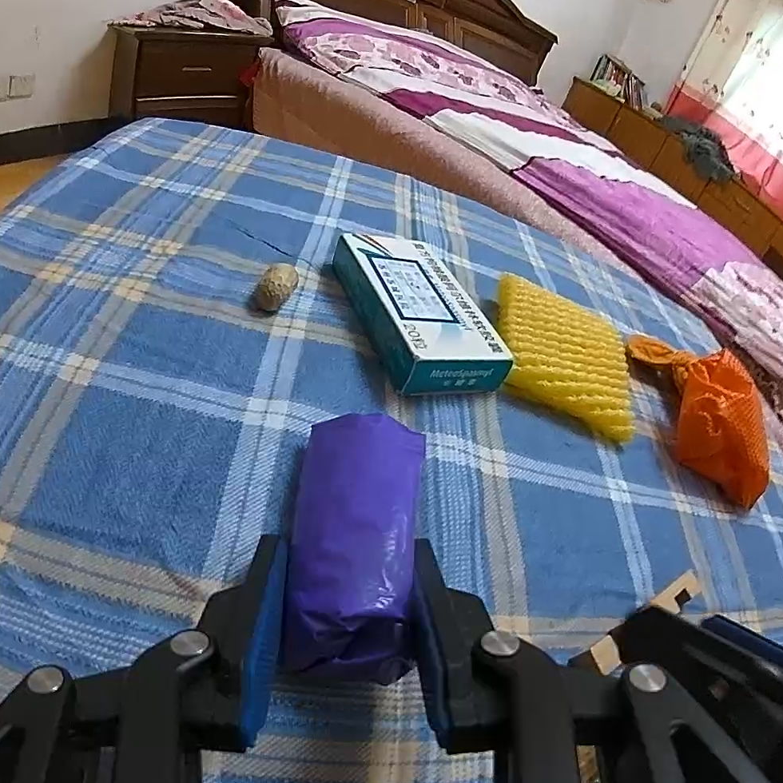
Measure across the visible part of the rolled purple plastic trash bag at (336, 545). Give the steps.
Real size ~ 3.0 cm
Edges: (287, 542), (413, 551)
Size in the image = sqrt((413 - 287)**2 + (551 - 542)**2) = 126 px
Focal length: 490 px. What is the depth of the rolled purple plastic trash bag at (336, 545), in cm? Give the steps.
Depth = focal length * real size / size in the image = 490 * 3.0 / 126 = 11.7 cm
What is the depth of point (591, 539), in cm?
16.8
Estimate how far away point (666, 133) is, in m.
2.21
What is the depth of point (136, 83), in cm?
110.3
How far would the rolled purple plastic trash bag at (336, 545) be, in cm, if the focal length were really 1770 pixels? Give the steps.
Depth = focal length * real size / size in the image = 1770 * 3.0 / 126 = 42.1 cm
